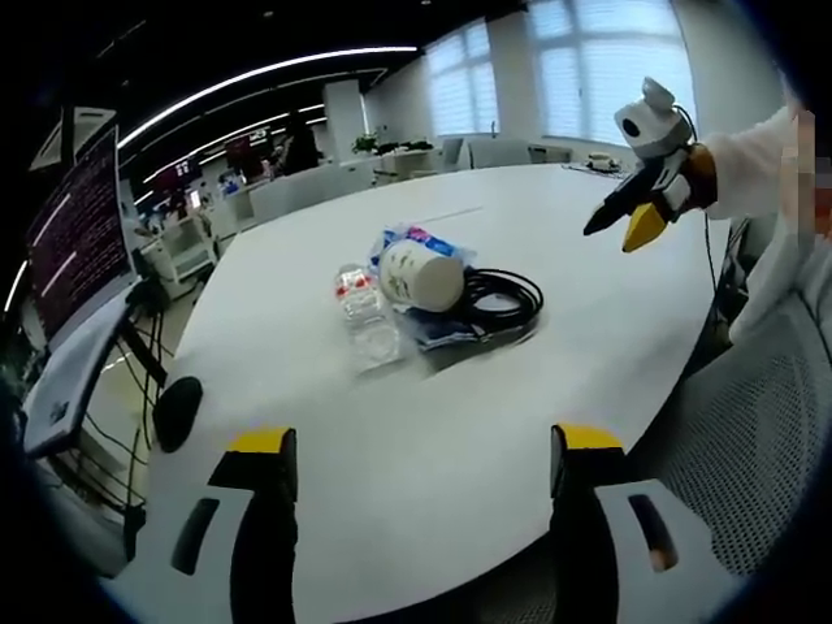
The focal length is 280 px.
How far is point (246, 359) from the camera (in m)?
0.298
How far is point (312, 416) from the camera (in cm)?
22.6
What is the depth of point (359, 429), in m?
0.213
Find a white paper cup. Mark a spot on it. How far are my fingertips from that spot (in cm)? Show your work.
Where the fingertips would meet: at (418, 414), depth: about 12.4 cm
White paper cup: at (420, 278), depth: about 24.4 cm
Forward = object depth - fingertip depth = 24.4 - 12.4 = 12.0 cm
Right of the fingertips: about 0.0 cm
Down from the fingertips: about -7.7 cm
Straight-line distance = sqrt(forward^2 + right^2 + down^2) = sqrt(12.0^2 + 0.0^2 + (-7.7)^2) = 14.3 cm
